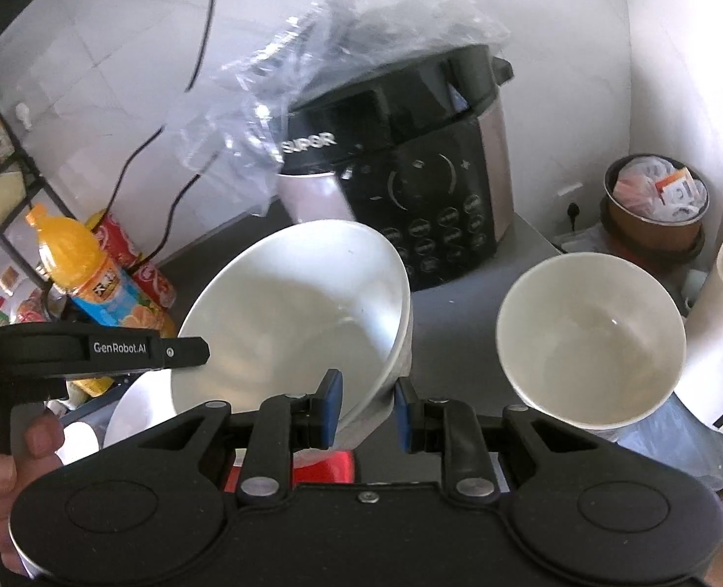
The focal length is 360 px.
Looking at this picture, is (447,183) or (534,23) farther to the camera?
(534,23)

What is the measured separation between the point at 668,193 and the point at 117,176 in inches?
36.49

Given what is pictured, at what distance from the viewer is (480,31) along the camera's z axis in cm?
23.7

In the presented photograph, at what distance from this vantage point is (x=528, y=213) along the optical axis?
746mm

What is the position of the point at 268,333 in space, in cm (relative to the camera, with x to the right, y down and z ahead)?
(-5.6, 2.4, 21.5)

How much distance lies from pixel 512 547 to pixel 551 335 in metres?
0.28

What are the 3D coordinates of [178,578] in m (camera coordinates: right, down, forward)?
(-0.025, 0.038, 0.033)

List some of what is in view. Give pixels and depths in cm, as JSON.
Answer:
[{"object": "smaller bowl", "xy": [591, 341], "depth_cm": 26.9}, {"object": "black cooker", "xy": [427, 191], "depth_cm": 27.6}]

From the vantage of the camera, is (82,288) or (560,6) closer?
(82,288)

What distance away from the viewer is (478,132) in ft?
0.85

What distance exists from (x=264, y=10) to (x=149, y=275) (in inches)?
16.83

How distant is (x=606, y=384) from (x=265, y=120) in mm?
333

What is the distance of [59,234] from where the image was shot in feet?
1.06

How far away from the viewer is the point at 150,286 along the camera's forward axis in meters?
0.51

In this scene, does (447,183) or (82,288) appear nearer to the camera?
(447,183)

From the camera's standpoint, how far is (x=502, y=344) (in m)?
0.24

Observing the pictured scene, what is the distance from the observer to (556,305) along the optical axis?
27.6 cm

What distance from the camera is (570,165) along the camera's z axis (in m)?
0.69
